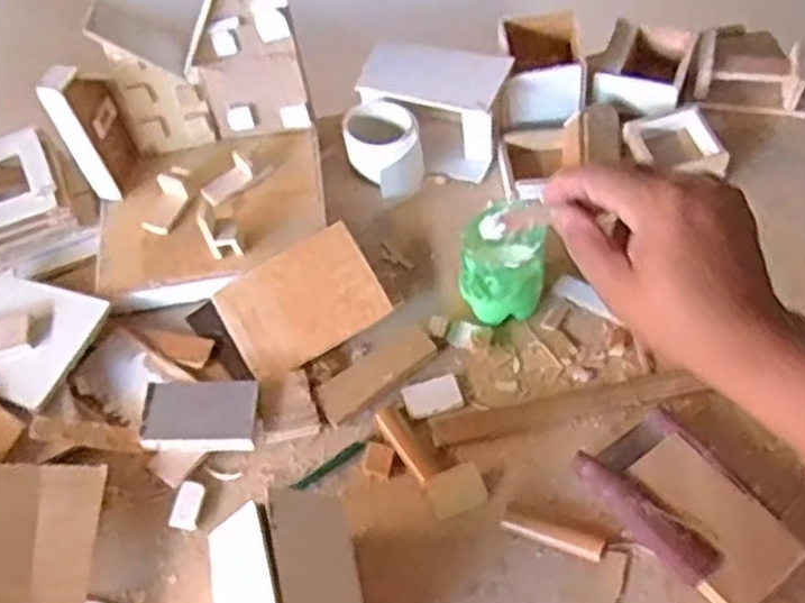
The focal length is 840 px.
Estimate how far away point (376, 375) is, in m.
0.578
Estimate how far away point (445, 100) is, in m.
0.639
